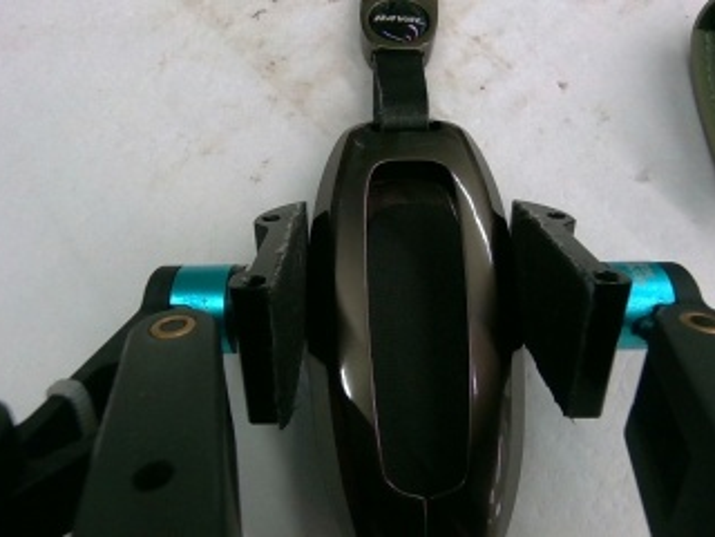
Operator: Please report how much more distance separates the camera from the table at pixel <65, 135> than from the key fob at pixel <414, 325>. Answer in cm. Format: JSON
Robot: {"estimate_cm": 3.7}
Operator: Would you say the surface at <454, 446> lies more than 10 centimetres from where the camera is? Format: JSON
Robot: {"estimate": false}
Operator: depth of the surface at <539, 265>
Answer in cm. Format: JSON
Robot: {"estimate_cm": 8.4}
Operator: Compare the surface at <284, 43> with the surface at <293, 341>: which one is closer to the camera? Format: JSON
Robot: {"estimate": "surface at <293, 341>"}
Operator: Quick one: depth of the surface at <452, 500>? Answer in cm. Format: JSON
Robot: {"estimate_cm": 7.9}
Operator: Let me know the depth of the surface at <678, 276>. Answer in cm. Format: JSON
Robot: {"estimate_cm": 7.8}
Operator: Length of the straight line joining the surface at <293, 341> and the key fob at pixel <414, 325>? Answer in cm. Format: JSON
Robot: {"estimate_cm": 2.2}
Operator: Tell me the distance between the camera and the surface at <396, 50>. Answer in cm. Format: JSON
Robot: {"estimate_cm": 11.2}
